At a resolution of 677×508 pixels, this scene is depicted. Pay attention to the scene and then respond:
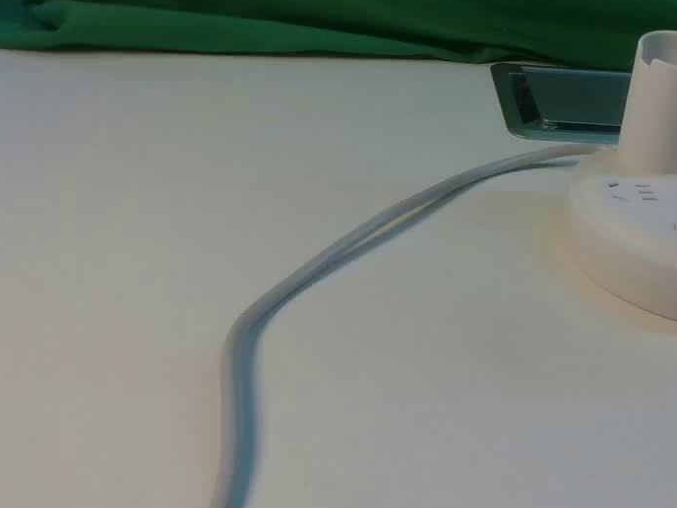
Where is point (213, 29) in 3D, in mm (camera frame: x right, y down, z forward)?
(-82, -150, 613)

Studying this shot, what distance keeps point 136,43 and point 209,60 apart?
0.05 metres

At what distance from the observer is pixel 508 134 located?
1.765 ft

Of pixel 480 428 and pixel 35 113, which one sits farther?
pixel 35 113

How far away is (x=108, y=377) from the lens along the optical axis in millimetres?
352

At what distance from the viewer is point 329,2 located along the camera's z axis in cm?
60.8

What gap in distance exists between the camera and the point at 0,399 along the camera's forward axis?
1.124 ft

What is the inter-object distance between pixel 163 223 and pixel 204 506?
17.9 centimetres

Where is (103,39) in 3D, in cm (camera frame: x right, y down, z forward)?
(-15.0, -13.9, 60.8)

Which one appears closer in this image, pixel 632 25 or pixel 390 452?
pixel 390 452

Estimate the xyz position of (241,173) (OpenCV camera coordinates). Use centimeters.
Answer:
(-5.1, -4.3, 48.8)

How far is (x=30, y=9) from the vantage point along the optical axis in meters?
0.62

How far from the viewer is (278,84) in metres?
0.59

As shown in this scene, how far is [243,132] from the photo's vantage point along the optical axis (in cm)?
53.0

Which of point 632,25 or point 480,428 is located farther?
point 632,25

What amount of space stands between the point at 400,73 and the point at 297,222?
20.4 cm

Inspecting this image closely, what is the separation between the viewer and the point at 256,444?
32.3 cm

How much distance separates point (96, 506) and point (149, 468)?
21 mm

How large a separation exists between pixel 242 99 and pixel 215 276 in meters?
0.19

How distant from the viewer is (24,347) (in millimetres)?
367

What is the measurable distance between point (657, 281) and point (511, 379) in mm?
91
